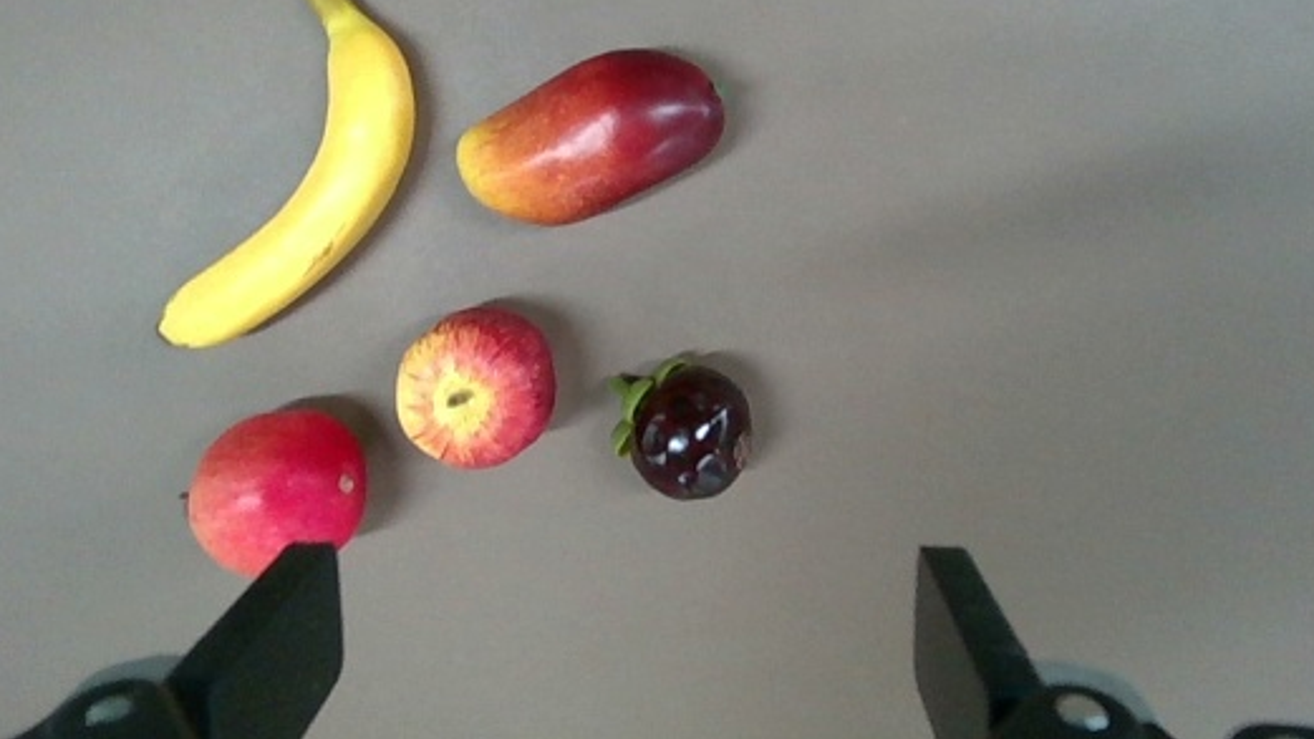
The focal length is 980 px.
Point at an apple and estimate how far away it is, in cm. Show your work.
Position in the image: (477, 389)
Opposite edges: (475, 308), (475, 467)
Apparent size = 467 - 308 = 159 px
Actual size: about 7.0 cm
Depth = focal length * actual size / apparent size = 980 * 7.0 / 159 = 43.1 cm
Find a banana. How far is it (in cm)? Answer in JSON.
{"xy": [311, 180], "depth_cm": 45.3}
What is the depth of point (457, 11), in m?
0.47
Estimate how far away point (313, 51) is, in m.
0.48
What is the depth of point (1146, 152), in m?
0.46
